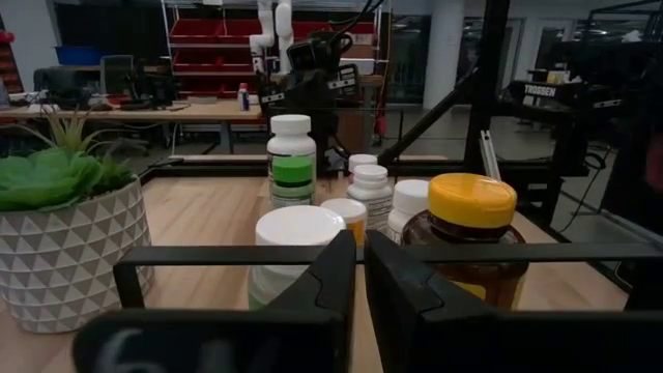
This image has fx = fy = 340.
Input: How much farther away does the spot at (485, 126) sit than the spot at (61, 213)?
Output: Approximately 465 millimetres
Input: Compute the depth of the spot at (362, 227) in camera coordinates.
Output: Approximately 322 millimetres
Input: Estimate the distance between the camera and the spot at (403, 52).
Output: Approximately 5043 millimetres
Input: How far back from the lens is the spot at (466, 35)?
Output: Approximately 4925 millimetres
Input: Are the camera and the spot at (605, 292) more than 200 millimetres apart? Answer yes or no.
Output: Yes
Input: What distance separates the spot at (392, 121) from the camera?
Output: Approximately 5187 millimetres
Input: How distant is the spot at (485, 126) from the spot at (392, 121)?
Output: Approximately 4567 millimetres
